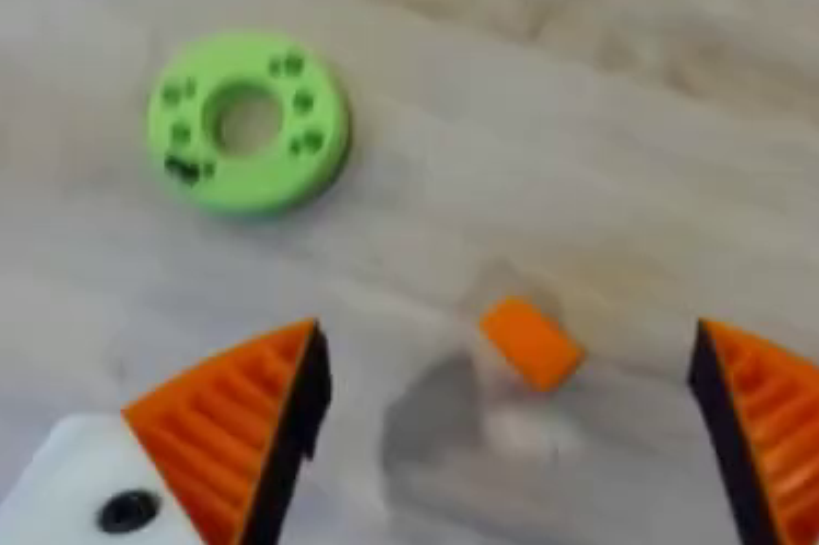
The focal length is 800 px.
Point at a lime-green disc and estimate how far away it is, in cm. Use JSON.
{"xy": [257, 182], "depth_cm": 35.7}
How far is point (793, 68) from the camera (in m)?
0.38
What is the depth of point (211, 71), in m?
0.36
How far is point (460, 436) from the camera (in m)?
0.36
